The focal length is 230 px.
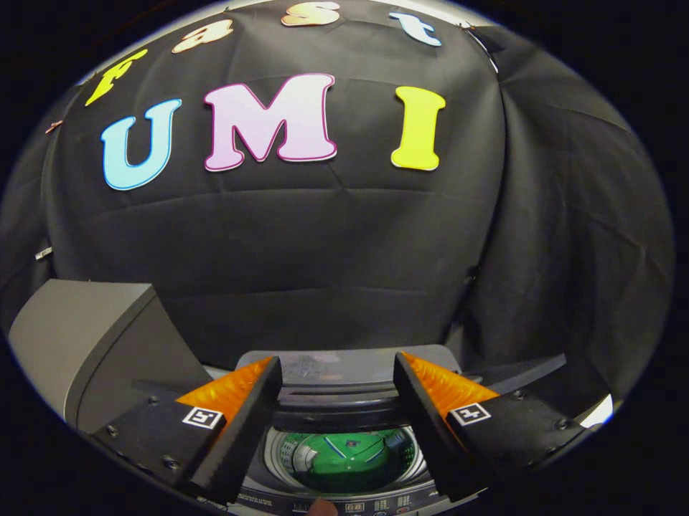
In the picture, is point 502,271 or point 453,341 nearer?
point 502,271

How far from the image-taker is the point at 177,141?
1.477 feet

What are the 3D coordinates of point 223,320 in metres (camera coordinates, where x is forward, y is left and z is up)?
(0.766, 0.461, -0.274)

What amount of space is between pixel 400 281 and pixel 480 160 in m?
0.56

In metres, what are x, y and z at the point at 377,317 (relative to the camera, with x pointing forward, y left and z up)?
(0.852, -0.126, -0.259)

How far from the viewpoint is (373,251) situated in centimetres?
71.9

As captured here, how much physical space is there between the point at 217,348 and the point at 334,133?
104.1 cm

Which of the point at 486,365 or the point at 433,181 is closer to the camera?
the point at 433,181

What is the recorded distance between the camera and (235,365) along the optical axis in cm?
89.5

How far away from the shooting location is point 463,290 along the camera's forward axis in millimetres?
852

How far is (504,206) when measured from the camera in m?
0.65

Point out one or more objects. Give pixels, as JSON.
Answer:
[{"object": "green garment", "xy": [350, 458]}, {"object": "grey box-like cabinet", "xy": [81, 337]}, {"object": "small top-loading washing machine", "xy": [339, 494]}]

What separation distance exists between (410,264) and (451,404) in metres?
0.71

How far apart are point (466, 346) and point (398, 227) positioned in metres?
0.69

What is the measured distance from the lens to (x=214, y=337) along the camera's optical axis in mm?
798

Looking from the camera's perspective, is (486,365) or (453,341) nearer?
(486,365)

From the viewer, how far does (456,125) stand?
1.794 feet

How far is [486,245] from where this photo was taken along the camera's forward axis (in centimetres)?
75.2
